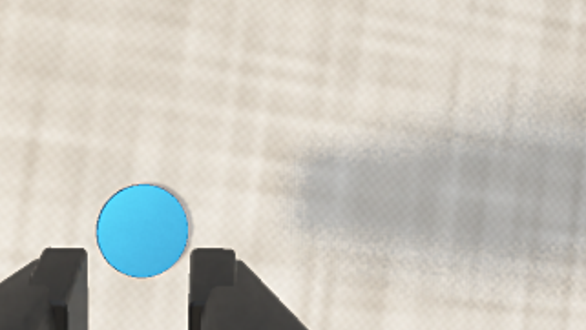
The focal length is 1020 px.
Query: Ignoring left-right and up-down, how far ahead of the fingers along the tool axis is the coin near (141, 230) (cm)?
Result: 7.4 centimeters
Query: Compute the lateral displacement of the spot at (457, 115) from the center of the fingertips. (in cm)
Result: 7.5 centimeters right
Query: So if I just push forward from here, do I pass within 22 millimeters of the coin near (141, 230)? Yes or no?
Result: yes
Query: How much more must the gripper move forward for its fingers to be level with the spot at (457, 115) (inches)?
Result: 4.1 inches
